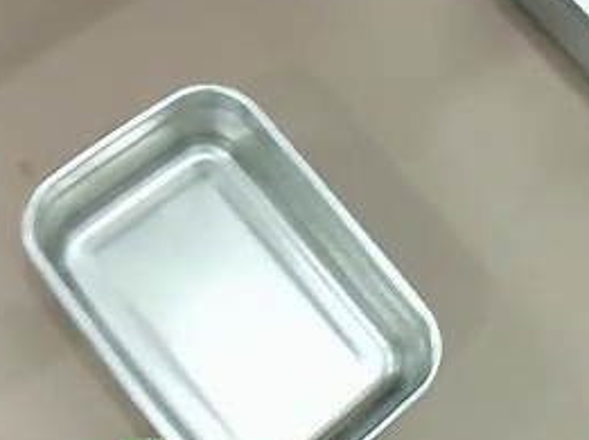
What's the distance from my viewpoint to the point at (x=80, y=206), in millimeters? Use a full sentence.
The point at (x=80, y=206) is at a depth of 409 mm.
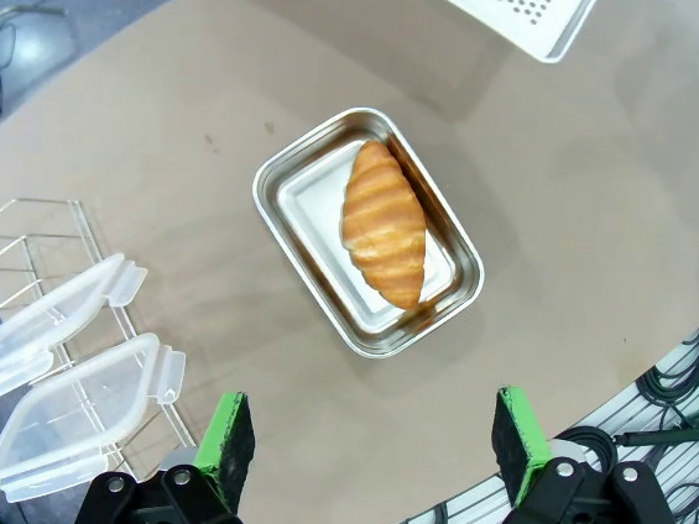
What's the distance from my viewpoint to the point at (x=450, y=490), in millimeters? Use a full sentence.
The point at (x=450, y=490) is at a depth of 413 mm.
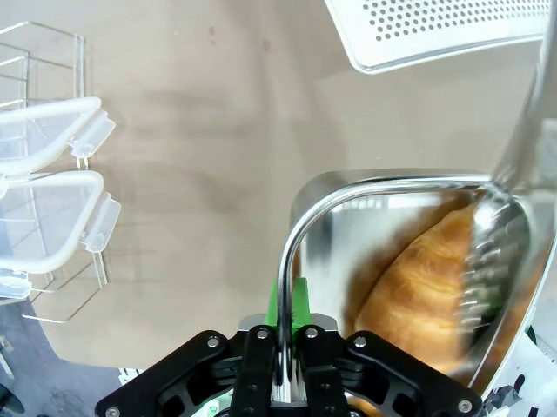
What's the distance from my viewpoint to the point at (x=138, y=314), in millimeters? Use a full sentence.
The point at (x=138, y=314) is at a depth of 367 mm.
